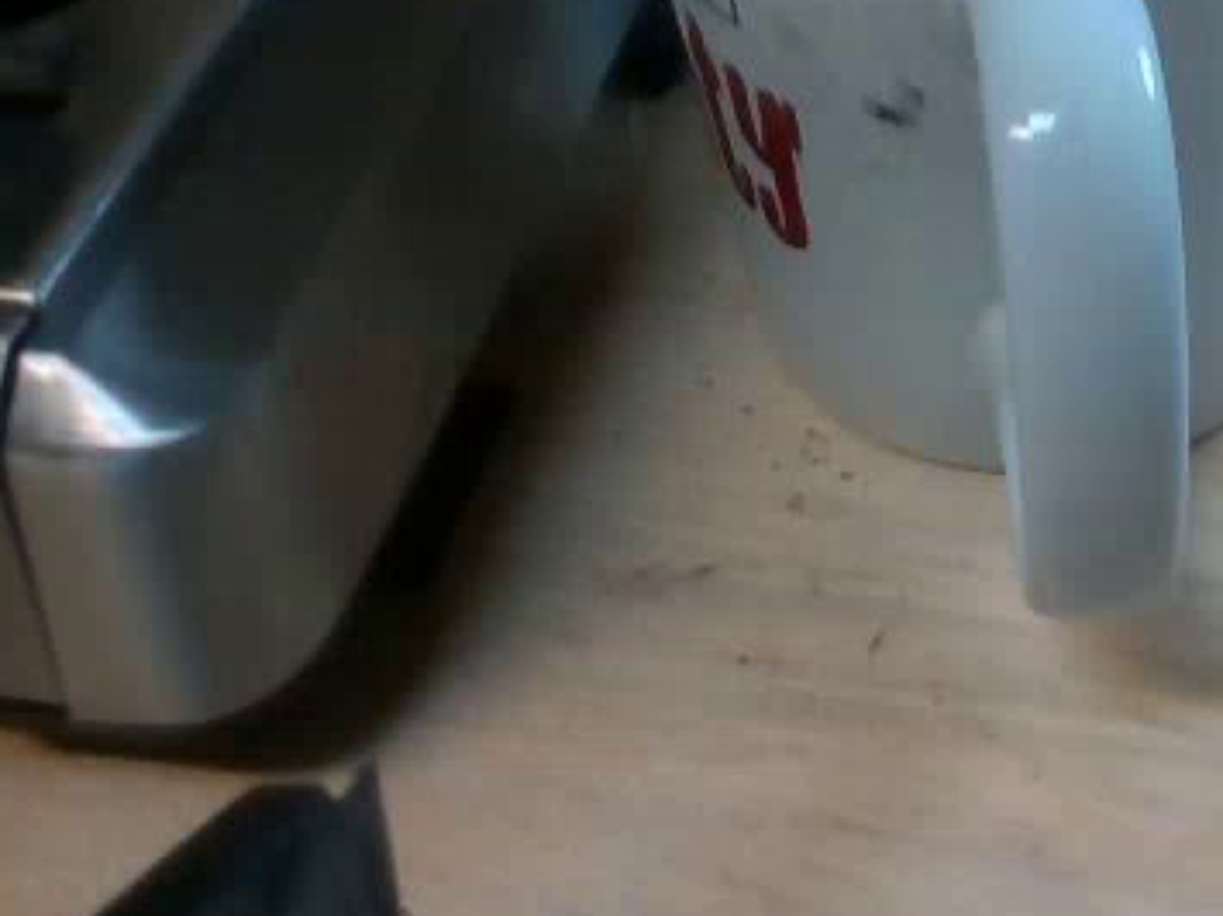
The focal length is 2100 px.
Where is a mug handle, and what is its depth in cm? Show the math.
Pixel: (1080, 132)
Edges: (1001, 268), (1179, 250)
Apparent size = √((1179 - 1001)² + (268 - 250)²) = 179 px
Physical size ≈ 1.6 cm
Distance from the camera = focal length · physical size / apparent size = 2100 · 1.6 / 179 = 18.8 cm
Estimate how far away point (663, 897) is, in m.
0.227
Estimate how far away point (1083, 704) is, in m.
0.237
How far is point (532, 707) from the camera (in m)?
0.245
